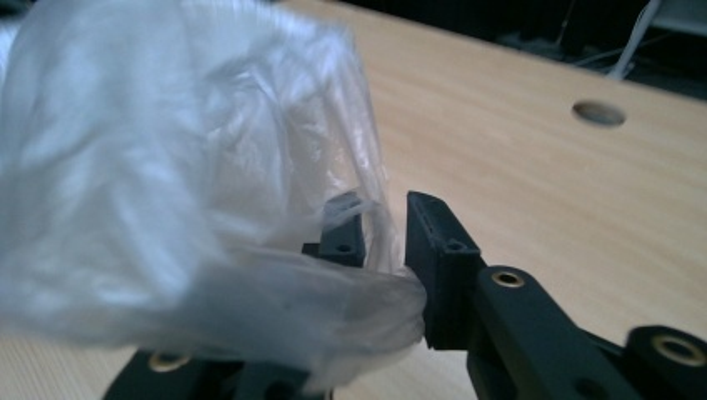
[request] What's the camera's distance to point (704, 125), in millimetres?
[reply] 350 millimetres.
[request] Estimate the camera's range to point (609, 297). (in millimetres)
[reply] About 227 millimetres.
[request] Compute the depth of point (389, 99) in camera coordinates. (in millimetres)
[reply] It's 402 millimetres away.
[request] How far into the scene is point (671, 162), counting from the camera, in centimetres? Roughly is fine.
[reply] The camera is 31 centimetres from point (671, 162).
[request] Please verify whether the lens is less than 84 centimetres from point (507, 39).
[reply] No.
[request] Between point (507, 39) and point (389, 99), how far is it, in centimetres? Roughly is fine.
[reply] Around 204 centimetres, point to point.
